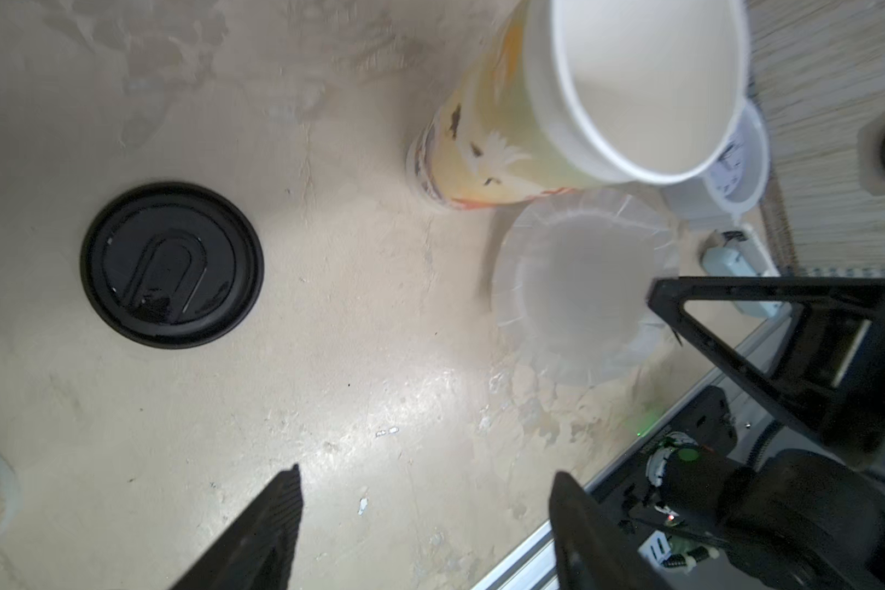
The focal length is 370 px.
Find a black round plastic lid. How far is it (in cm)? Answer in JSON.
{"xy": [172, 249], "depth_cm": 19.4}
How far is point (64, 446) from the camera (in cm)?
19.4
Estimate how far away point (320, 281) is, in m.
0.239
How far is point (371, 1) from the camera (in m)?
0.248
